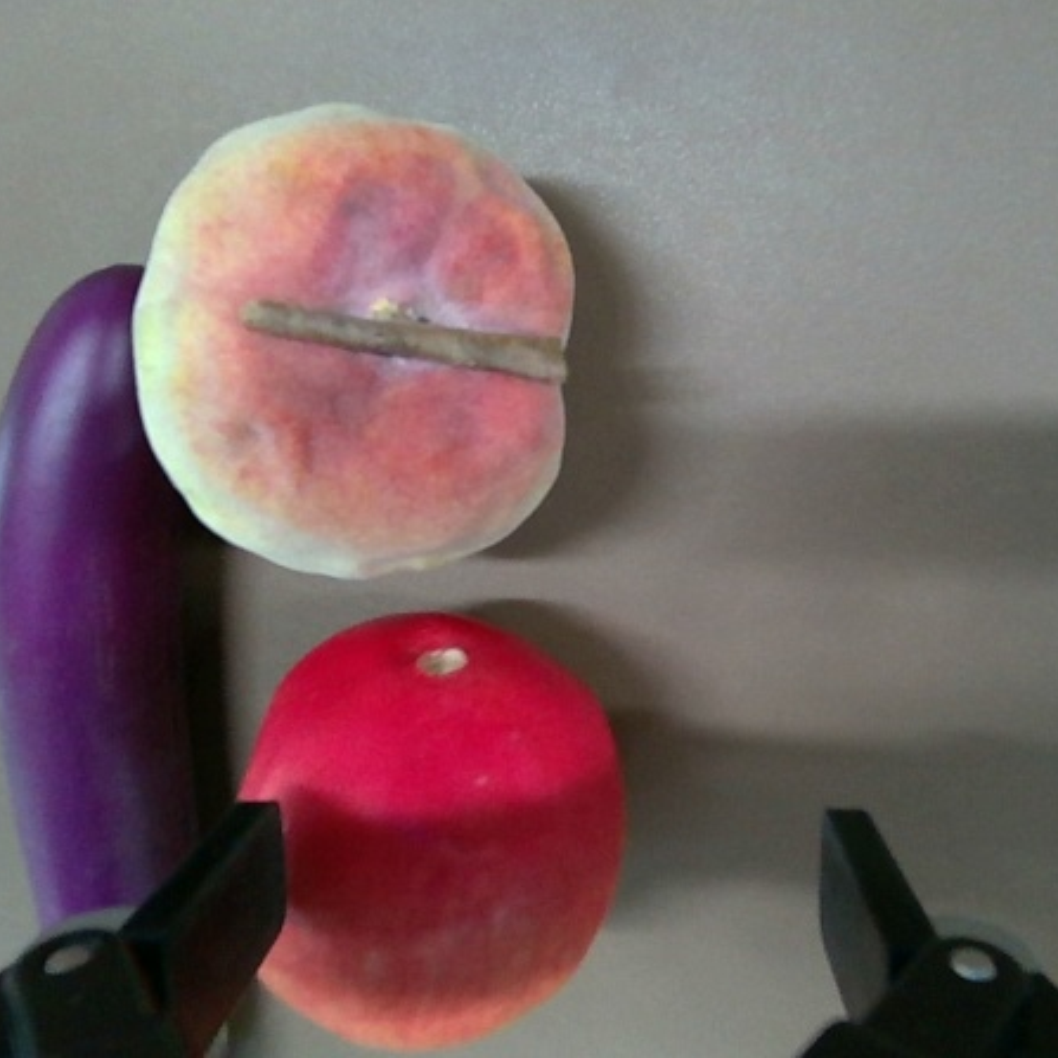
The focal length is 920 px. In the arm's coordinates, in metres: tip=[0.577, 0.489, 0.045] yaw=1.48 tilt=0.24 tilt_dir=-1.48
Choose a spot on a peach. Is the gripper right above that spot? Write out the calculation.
Peach: at (334, 228)
Spot straight below the gripper: (561, 826)
Gap right in the picture: about -0.026 m
Gap up in the picture: about 0.103 m
Picture right, in the arm's axes = (cos(yaw), sin(yaw)) = (cos(1.48), sin(1.48)) = (0.091, 0.996)
Picture up, in the arm's axes = (-sin(yaw), cos(yaw)) = (-0.996, 0.091)
Move = gap right * picture right + gap up * picture up = -0.026 * (0.091, 0.996) + 0.103 * (-0.996, 0.091) = (-0.105, -0.017) m
New position = tip + move = (0.577, 0.489) + (-0.105, -0.017) = (0.472, 0.472) m
Distance to move = sqrt((-0.105)^2 + (-0.017)^2) = 0.106 m
Lined up (within 0.02 m)? 0.106 >= 0.02, so no
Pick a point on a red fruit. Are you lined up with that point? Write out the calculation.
Red fruit: at (439, 768)
Spot straight below the gripper: (561, 826)
Gap right in the picture: about -0.016 m
Gap up in the picture: about 0.018 m
Picture right, in the arm's axes = (cos(yaw), sin(yaw)) = (cos(1.48), sin(1.48)) = (0.091, 0.996)
Picture up, in the arm's axes = (-sin(yaw), cos(yaw)) = (-0.996, 0.091)
Move = gap right * picture right + gap up * picture up = -0.016 * (0.091, 0.996) + 0.018 * (-0.996, 0.091) = (-0.019, -0.014) m
New position = tip + move = (0.577, 0.489) + (-0.019, -0.014) = (0.558, 0.475) m
Distance to move = sqrt((-0.019)^2 + (-0.014)^2) = 0.024 m
Lined up (within 0.02 m)? 0.024 >= 0.02, so no
